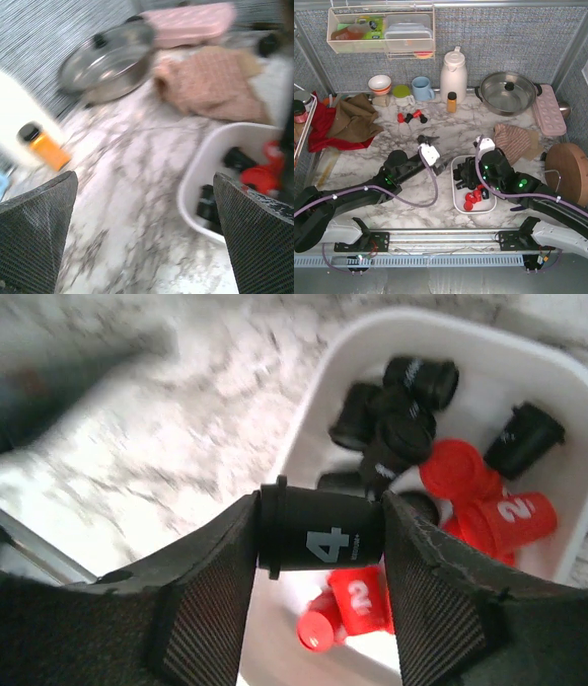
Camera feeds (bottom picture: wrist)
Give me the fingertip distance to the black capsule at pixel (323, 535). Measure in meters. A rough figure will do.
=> 0.02 m.
